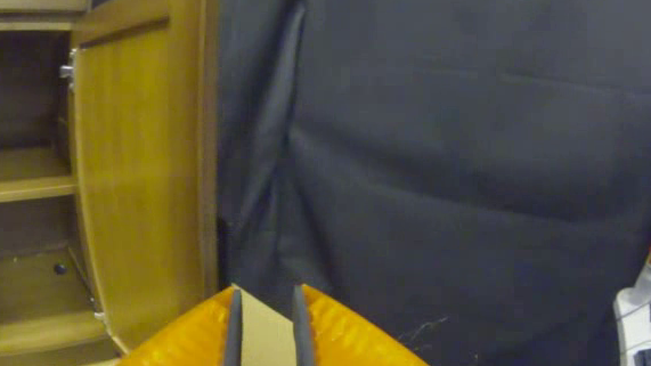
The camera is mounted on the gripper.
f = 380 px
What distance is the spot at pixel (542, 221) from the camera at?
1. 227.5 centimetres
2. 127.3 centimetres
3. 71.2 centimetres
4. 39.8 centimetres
3
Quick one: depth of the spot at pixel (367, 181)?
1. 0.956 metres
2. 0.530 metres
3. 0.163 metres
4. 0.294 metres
1
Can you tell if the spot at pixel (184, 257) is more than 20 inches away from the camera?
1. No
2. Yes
1
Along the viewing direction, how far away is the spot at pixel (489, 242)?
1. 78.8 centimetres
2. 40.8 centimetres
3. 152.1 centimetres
1
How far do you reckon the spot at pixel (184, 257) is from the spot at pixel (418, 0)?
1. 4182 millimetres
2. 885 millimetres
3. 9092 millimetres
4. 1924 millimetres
2
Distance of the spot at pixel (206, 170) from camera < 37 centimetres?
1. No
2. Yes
2
